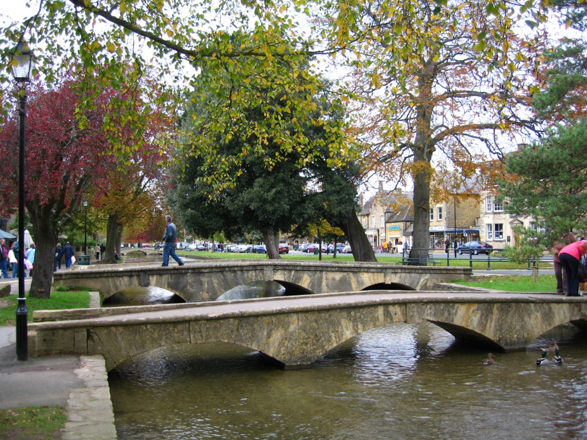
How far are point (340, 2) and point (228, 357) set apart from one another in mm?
7703

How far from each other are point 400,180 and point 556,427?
18.2 metres

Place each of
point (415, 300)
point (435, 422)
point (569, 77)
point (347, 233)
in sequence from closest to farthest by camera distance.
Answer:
point (435, 422) → point (415, 300) → point (569, 77) → point (347, 233)

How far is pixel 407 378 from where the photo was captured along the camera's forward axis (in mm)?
10562

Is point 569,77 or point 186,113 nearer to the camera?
point 569,77

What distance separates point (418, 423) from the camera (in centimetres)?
804

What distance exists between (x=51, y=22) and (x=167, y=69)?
2470 mm

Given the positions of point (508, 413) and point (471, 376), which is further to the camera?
point (471, 376)

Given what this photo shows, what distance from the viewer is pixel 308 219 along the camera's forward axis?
88.2 ft

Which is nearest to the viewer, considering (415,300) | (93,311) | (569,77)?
(93,311)

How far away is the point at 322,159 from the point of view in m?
26.8

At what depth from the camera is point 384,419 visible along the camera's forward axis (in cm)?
822

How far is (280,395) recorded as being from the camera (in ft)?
30.9

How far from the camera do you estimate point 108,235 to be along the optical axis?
35.1 metres

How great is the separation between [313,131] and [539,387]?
18646mm

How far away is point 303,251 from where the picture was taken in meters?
74.7

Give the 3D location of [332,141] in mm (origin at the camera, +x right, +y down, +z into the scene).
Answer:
(914, -1834, 13055)

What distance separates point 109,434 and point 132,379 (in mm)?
5495

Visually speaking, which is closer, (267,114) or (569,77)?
(267,114)

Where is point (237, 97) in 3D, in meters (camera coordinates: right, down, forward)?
(-1.07, -2.34, 10.68)

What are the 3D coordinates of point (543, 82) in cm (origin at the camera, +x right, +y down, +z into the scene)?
(804, -442, 1791)

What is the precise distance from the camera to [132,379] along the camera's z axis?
10547mm

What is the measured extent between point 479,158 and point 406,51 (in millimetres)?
16392
